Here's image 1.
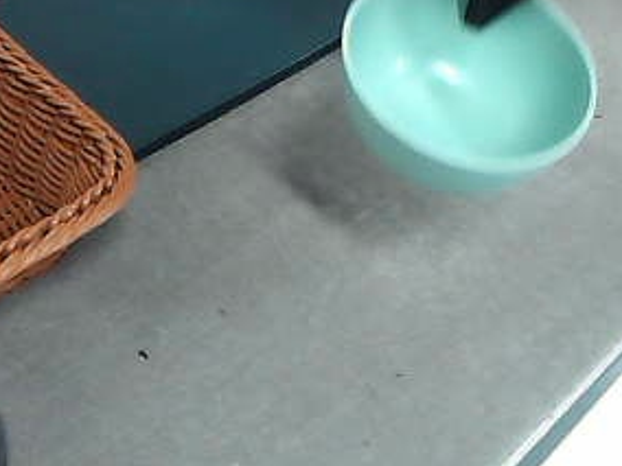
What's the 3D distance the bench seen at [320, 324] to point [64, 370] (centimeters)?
12.2
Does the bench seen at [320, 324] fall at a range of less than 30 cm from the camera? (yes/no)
No.
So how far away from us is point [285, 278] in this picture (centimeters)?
51.0
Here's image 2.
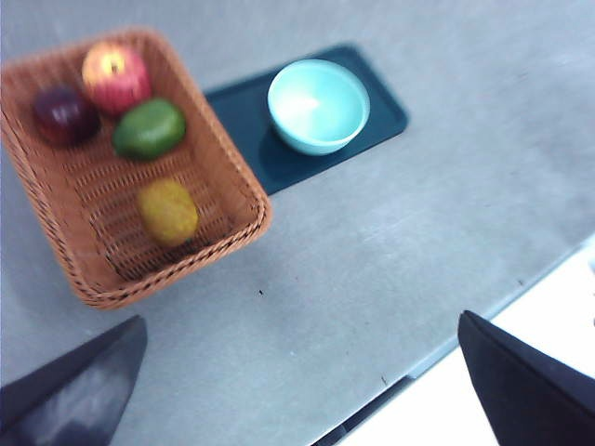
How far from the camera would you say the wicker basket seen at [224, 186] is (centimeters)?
46.3
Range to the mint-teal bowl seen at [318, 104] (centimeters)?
56.3
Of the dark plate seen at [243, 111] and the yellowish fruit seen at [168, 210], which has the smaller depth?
yellowish fruit
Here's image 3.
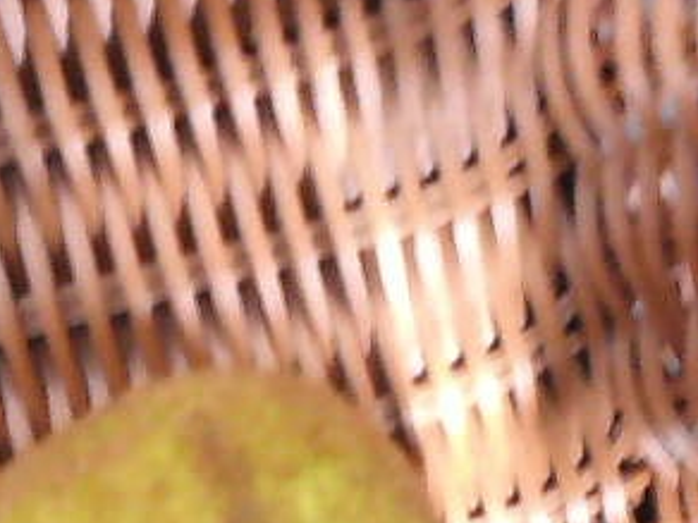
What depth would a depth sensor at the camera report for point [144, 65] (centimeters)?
12.8
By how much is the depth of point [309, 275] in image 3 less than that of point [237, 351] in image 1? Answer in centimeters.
34.7
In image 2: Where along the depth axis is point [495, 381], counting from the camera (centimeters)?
10.1
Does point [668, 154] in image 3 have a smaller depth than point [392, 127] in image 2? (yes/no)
Yes.
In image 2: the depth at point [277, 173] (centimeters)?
52.2
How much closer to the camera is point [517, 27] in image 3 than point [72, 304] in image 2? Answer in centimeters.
28.5
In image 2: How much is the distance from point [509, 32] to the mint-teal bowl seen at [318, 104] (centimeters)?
40.0
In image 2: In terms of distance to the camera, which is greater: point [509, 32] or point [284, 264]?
point [509, 32]
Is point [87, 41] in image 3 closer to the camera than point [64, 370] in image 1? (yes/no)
Yes.
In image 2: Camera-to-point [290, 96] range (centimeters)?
54.5
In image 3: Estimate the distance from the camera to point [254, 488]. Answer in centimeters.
9.1
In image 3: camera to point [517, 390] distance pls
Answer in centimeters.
14.1
